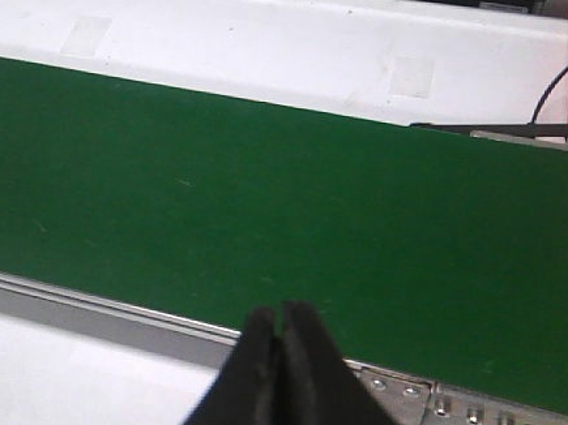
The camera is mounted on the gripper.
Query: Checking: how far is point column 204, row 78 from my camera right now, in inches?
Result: Roughly 20.0 in from the viewpoint.
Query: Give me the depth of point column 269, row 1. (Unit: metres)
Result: 0.549 m, roughly.
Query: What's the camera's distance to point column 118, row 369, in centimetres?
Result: Approximately 38.8 cm.
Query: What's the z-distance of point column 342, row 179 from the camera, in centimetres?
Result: About 36.2 cm from the camera.
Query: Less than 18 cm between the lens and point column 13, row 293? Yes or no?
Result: No.
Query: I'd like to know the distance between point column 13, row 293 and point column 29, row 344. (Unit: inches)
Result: roughly 1.4 in
